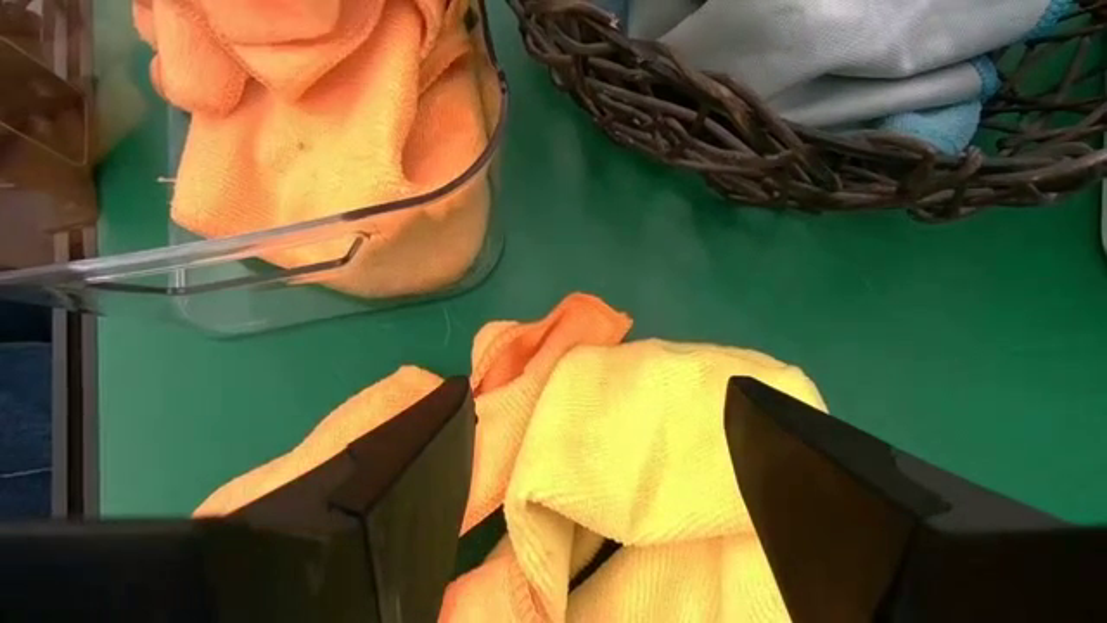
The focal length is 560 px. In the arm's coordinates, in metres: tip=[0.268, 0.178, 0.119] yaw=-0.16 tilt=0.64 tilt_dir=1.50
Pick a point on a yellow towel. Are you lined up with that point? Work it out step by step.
Yellow towel: at (642, 431)
Going straight down, the gripper lands at: (600, 431)
Error right in the picture ~ 0.014 m
Error up in the picture ~ 0.000 m
Picture right, in the arm's axes = (cos(yaw), sin(yaw)) = (cos(-0.16), sin(-0.16)) = (0.987, -0.159)
Picture up, in the arm's axes = (-sin(yaw), cos(yaw)) = (0.159, 0.987)
Move = error right * picture right + error up * picture up = 0.014 * (0.987, -0.159) + 0.000 * (0.159, 0.987) = (0.014, -0.002) m
Target = tip + move = (0.268, 0.178) + (0.014, -0.002) = (0.282, 0.176) m
Length of the move = sqrt(0.014**2 + (-0.002)**2) = 0.014 m
Lined up (within 0.02 m)? 0.014 < 0.02, so yes
